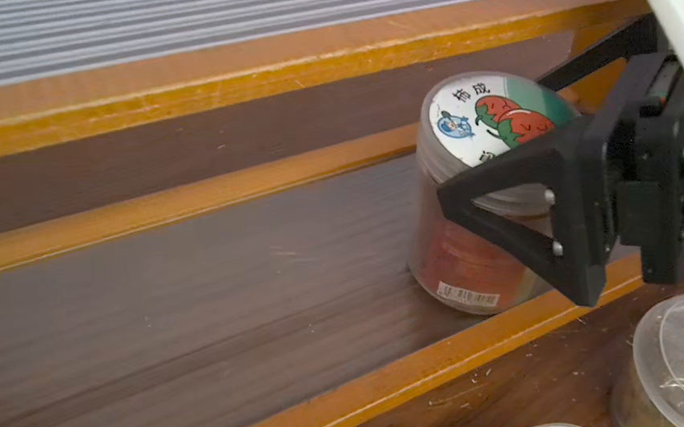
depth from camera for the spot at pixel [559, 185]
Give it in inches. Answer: I'd say 7 in.
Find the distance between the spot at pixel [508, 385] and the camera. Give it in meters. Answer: Its depth is about 0.29 m.
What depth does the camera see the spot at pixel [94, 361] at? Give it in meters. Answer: Looks like 0.30 m.
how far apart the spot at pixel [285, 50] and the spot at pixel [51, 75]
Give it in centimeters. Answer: Close to 7 cm.
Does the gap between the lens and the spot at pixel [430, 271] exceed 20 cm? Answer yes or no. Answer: yes
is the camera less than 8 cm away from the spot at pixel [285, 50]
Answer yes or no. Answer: no
